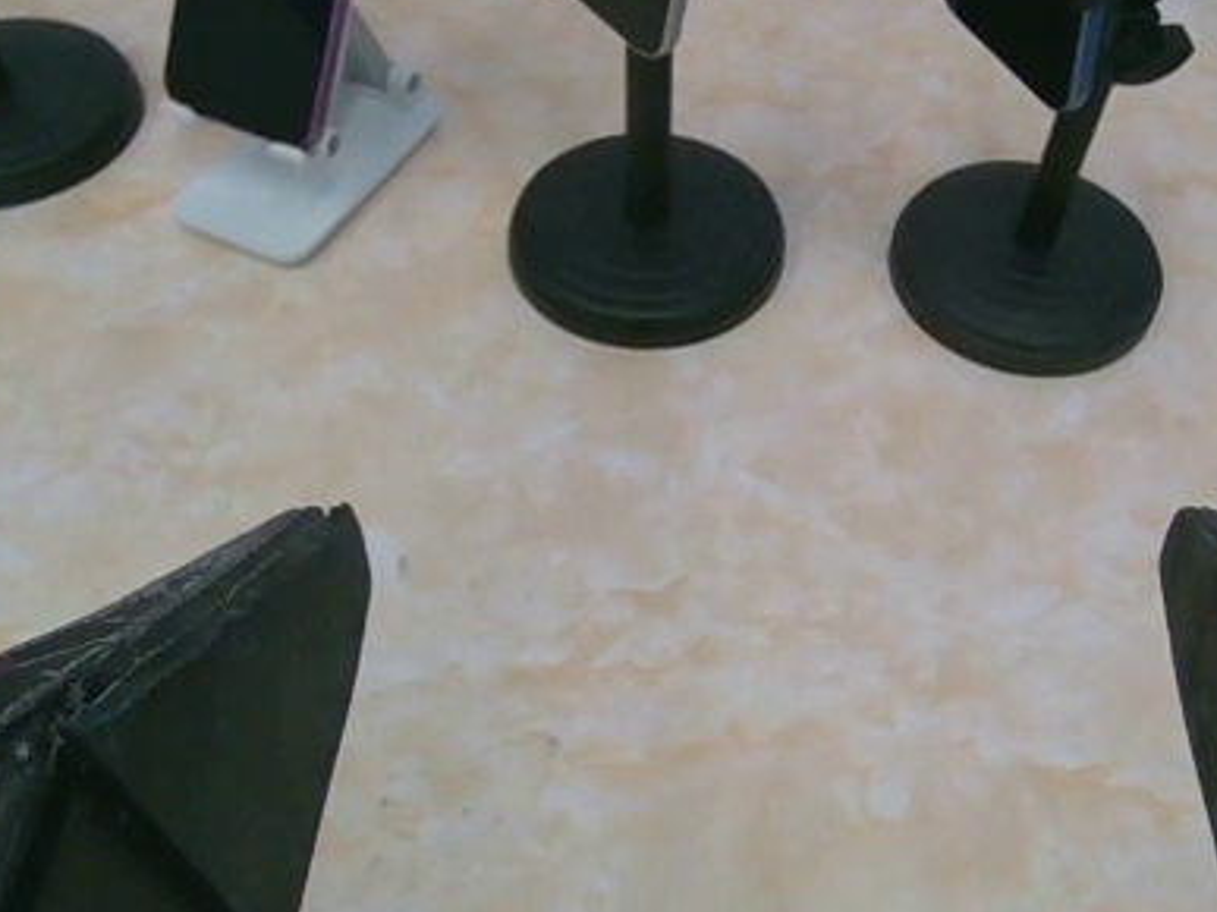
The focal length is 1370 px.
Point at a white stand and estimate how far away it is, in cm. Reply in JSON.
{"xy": [275, 193], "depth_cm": 55.9}
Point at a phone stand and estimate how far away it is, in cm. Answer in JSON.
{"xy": [1026, 256], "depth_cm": 55.5}
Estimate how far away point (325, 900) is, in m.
0.387
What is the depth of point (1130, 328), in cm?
54.2
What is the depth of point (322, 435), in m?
0.492
